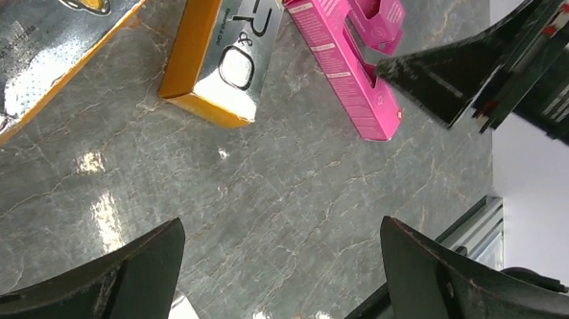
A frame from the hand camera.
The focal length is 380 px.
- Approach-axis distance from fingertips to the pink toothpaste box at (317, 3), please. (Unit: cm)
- 21 centimeters.
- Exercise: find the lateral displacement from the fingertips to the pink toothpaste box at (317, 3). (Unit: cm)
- Right by 3 centimeters.
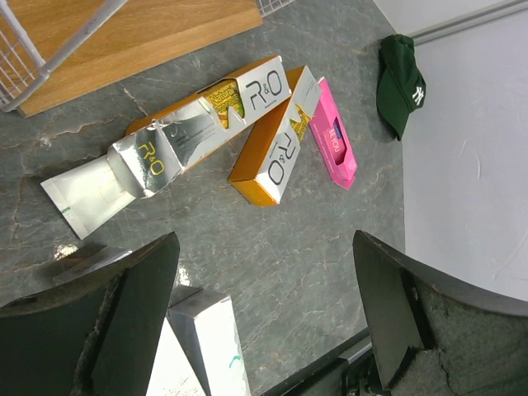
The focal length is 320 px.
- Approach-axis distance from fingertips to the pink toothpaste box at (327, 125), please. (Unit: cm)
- 31 centimeters.
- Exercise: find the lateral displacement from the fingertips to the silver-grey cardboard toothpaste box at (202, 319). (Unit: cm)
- Left by 5 centimeters.
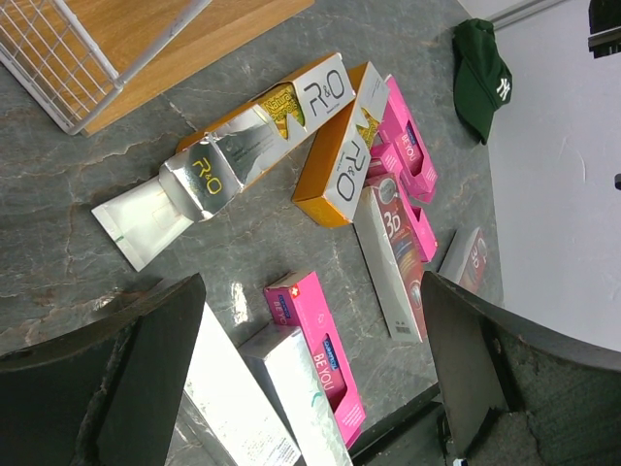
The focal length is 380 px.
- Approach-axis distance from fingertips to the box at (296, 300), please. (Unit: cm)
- 8 centimeters.
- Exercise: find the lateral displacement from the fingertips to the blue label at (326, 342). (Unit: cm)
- Right by 1 centimeter.
